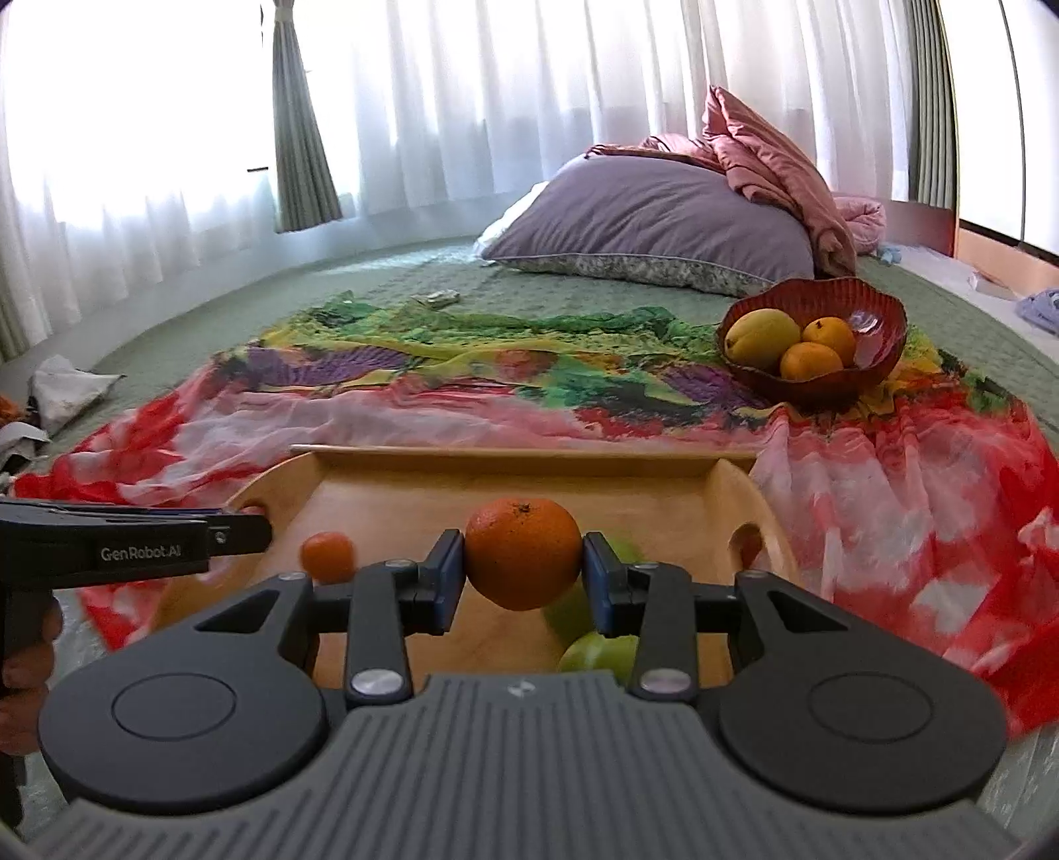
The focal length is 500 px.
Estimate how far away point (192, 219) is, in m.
1.18
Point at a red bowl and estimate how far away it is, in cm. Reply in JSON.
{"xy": [877, 317], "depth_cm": 42.0}
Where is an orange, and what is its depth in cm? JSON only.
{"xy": [523, 544], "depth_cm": 11.9}
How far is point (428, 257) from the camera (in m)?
1.38
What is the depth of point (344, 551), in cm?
27.8
